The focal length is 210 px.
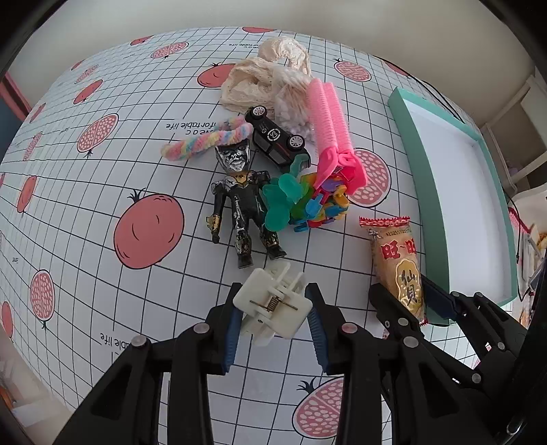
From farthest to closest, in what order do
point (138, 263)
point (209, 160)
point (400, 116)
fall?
point (400, 116) > point (209, 160) > point (138, 263)

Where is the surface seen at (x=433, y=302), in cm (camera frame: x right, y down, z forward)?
(12.5, 5.2, 12.3)

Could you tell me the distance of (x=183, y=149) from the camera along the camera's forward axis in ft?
0.40

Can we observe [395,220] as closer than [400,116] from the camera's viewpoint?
Yes

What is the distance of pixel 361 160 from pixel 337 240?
0.295ft

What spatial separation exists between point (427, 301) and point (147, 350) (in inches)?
7.25

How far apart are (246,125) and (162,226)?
102 millimetres

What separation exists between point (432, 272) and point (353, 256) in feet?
0.28

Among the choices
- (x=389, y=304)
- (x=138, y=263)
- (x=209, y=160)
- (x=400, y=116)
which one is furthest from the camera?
(x=400, y=116)

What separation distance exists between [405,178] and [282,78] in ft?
0.53

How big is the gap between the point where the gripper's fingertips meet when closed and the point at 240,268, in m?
0.03

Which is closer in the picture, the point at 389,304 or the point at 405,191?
the point at 389,304

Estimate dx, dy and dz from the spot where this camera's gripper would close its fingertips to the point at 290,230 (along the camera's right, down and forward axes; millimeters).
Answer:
(14, -38, 31)

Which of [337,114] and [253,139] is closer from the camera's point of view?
[337,114]

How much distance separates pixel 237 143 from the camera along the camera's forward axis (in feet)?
0.45

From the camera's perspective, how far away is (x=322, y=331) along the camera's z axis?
0.256ft

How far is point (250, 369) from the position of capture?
5.18 inches

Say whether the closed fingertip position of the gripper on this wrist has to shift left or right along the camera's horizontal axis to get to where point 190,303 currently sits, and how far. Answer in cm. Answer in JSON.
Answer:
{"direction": "left", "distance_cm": 6.0}

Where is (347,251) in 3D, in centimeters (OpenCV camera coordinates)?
(6.0, 1.3, 16.1)

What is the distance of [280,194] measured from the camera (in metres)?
0.13

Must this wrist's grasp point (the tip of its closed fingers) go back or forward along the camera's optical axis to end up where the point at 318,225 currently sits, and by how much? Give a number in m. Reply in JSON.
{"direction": "forward", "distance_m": 0.019}

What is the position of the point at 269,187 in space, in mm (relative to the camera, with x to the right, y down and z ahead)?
(-2, -31, 135)

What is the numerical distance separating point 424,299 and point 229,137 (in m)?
0.19

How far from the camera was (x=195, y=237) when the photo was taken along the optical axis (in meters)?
0.15

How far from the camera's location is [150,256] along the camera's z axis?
14.6 centimetres

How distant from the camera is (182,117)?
7.23 inches

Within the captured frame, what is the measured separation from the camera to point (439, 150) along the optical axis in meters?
0.21
